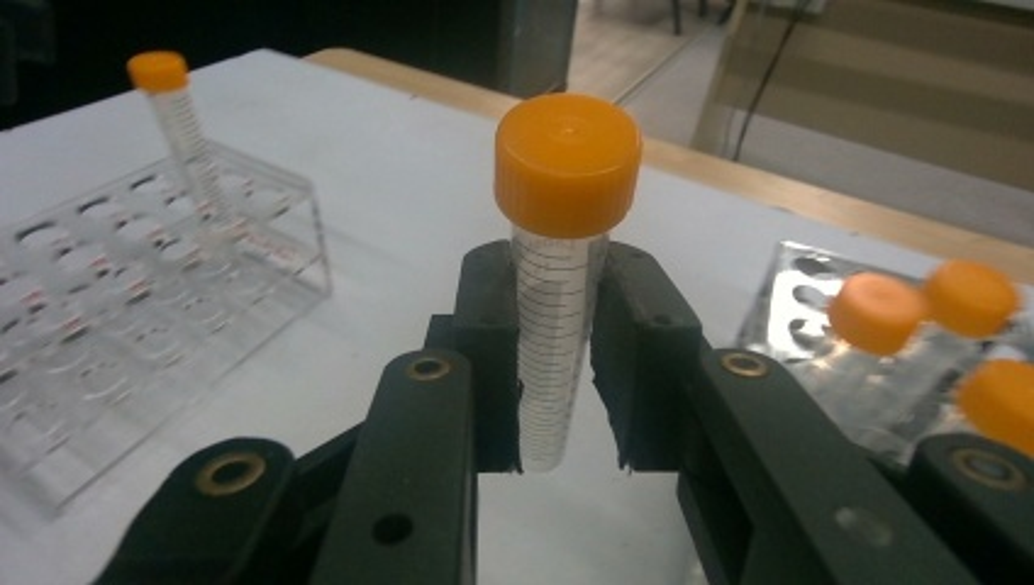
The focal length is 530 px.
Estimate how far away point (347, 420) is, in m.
0.244
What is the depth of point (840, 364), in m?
0.145
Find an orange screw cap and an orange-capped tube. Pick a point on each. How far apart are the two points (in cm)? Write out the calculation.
Orange screw cap: pixel (971, 293), depth ~ 13.9 cm
Orange-capped tube: pixel (569, 142), depth ~ 6.9 cm
Offset in the image plane ~ 11.5 cm
Depth offset = 13.9 - 6.9 = 7.0 cm
Distance = sqrt(offset in the image plane**2 + depth offset**2) = sqrt(11.5**2 + 7.0**2) = 13.5 cm
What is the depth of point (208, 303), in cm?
25.0
